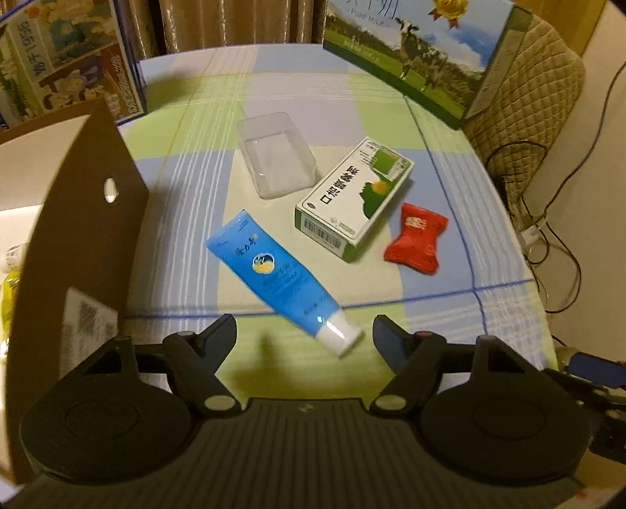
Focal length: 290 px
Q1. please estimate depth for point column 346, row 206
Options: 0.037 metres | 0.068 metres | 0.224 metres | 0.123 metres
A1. 0.224 metres

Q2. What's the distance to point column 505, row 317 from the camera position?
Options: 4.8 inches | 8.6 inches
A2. 8.6 inches

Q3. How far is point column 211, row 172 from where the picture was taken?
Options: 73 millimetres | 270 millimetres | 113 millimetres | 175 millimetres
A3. 270 millimetres

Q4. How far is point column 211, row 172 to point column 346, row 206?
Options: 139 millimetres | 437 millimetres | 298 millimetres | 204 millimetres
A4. 139 millimetres

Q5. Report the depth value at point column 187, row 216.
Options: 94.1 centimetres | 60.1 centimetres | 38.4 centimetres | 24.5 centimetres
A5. 24.5 centimetres

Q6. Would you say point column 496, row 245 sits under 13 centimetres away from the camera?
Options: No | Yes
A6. No

